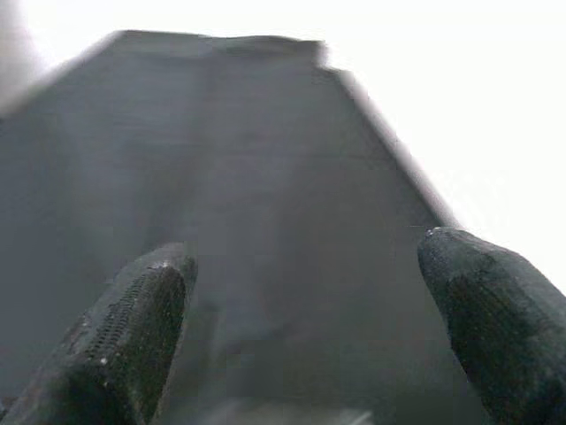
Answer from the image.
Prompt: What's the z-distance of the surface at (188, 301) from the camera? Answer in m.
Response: It's roughly 0.094 m from the lens.

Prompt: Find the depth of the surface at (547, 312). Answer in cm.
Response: 6.1 cm or so.

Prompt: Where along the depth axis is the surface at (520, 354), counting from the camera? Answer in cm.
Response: Depth: 6.1 cm.

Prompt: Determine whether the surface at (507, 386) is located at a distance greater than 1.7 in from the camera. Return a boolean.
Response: True

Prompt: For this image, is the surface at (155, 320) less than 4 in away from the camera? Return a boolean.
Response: True

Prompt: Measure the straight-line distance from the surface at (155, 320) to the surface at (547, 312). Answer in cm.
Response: I'd say 7.2 cm.

